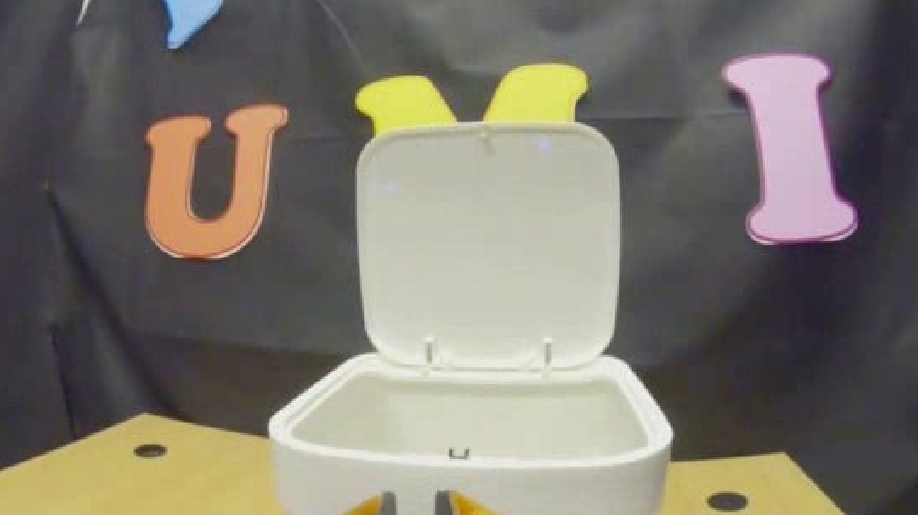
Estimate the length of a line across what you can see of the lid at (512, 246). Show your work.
Physical span: about 19.7 cm
Opposite edges: (359, 246), (619, 246)
Span in the image = 619 - 359 = 260 px
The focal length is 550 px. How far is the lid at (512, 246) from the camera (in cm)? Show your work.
Distance = focal length * physical span / span in the image = 550 * 19.7 / 260 = 41.7 cm
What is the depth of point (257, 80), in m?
0.88
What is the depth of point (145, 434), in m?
0.83
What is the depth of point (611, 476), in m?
0.21
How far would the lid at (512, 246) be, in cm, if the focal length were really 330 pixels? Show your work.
Distance = focal length * physical span / span in the image = 330 * 19.7 / 260 = 25.0 cm
